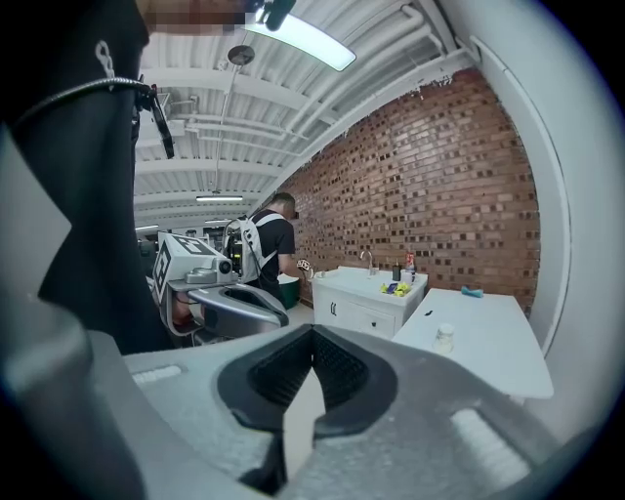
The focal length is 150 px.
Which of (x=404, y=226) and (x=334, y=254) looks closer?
(x=404, y=226)

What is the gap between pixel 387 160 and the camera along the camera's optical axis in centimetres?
115.6

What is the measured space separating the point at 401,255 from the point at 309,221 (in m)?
1.437

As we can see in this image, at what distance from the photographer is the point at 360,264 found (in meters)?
1.548

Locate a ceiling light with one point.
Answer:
(299, 40)

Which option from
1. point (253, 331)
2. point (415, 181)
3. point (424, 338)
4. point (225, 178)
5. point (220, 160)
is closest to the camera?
point (253, 331)

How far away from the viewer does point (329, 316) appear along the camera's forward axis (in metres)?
1.329

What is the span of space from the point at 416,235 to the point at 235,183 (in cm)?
402.1

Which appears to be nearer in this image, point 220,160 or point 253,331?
point 253,331

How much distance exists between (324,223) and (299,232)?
26.71 inches

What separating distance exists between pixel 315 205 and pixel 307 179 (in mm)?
502

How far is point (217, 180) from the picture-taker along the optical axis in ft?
9.410

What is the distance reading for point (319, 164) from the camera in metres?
1.899

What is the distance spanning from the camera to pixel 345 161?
1544 mm

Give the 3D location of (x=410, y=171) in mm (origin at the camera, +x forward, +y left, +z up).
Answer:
(1006, -792, 656)

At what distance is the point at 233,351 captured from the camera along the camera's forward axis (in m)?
0.062

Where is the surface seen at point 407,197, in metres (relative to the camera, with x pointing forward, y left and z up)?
(1.072, -0.775, 0.442)

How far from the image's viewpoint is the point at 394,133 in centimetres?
103.9
